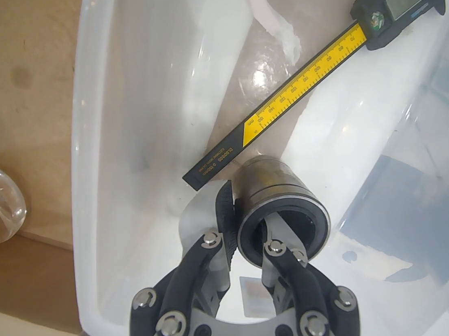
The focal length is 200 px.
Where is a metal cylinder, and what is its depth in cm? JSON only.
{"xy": [280, 192], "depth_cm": 10.8}
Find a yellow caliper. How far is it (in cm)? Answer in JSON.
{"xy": [300, 83], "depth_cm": 12.9}
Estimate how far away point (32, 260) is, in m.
0.147
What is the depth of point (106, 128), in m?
0.134
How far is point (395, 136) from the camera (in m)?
0.161
